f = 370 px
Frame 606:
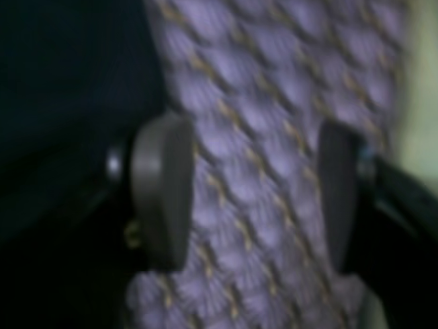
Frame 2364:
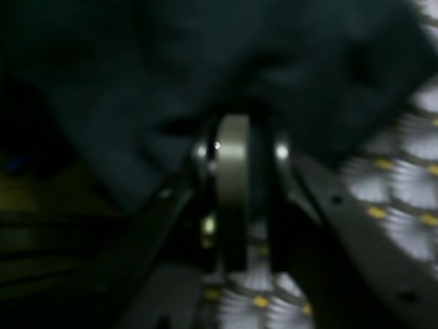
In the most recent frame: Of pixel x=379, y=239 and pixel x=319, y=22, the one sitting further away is pixel x=319, y=22.
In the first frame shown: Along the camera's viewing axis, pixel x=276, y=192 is 209 mm out.
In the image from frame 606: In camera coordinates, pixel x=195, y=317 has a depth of 205 mm.
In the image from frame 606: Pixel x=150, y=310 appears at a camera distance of 199 mm.
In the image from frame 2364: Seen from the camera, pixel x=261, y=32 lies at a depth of 171 mm.
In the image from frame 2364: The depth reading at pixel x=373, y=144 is 200 mm.
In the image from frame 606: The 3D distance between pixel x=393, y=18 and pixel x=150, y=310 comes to 215 mm.
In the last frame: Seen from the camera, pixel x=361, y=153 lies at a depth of 200 mm.
